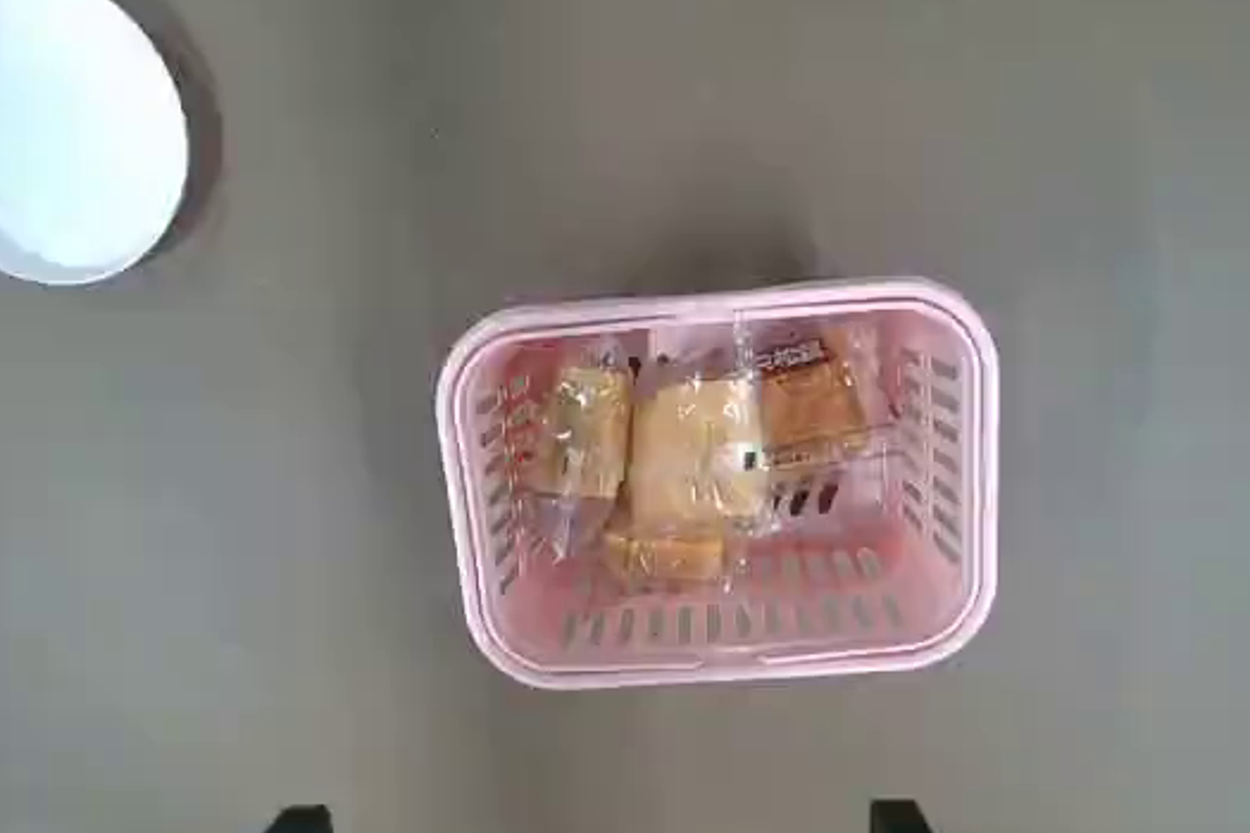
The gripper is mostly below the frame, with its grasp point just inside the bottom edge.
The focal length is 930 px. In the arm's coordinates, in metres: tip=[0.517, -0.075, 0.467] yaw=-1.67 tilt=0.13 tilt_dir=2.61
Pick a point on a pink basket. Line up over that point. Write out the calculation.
Pink basket: at (877, 581)
Spot straight below the gripper: (682, 431)
Error right in the image ≈ 0.116 m
Error up in the image ≈ -0.098 m
Image right, in the arm's axes = (cos(yaw), sin(yaw)) = (cos(-1.67), sin(-1.67)) = (-0.099, -0.995)
Image up, in the arm's axes = (-sin(yaw), cos(yaw)) = (0.995, -0.099)
Move = error right × image right + error up × image up = 0.116 × (-0.099, -0.995) + (-0.098) × (0.995, -0.099) = (-0.109, -0.106) m
Goal = tip + move = (0.517, -0.075) + (-0.109, -0.106) = (0.408, -0.181) m
Length of the move = √((-0.109)² + (-0.106)²) = 0.152 m
Lined up already (within 0.02 m)? 0.152 ≥ 0.02, so no
